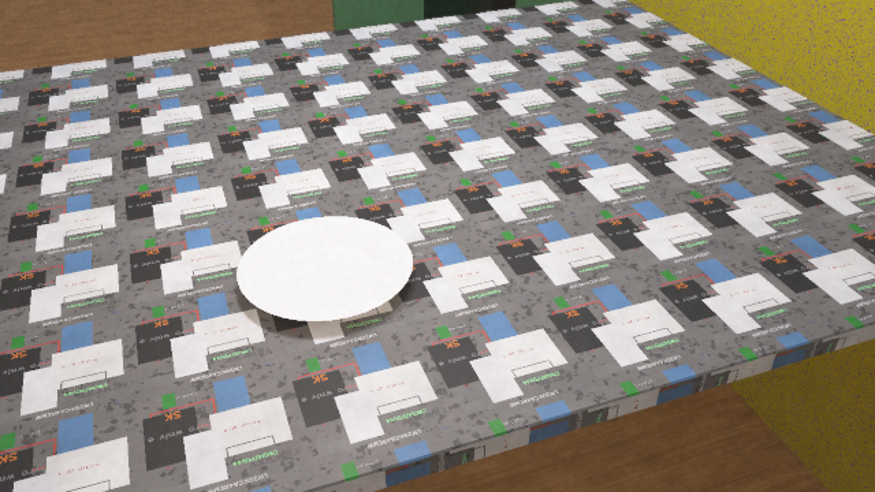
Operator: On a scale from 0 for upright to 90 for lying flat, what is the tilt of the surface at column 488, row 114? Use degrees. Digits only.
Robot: 90
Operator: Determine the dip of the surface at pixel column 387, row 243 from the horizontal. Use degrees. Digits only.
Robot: 19
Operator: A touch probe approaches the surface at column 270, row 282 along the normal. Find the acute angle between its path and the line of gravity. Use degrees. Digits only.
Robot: 20
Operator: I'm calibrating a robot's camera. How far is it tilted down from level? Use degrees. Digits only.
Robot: 35
